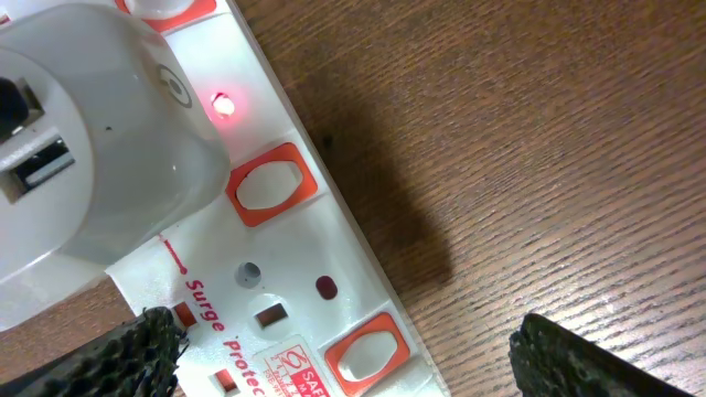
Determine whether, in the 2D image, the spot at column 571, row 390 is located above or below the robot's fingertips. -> In the 2D image, the spot at column 571, row 390 is below the robot's fingertips.
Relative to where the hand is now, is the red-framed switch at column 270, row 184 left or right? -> Easy: left.
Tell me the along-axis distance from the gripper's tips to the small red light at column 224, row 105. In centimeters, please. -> Approximately 2 cm.
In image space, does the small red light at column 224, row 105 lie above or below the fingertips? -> The small red light at column 224, row 105 appears above the fingertips in the photo.
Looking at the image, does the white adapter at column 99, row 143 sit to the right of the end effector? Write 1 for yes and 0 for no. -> 0
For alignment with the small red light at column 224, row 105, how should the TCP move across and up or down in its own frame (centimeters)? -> The gripper should go 3 cm to the left and 5 cm up.
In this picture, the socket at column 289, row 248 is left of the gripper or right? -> Left, as far as I can tell.
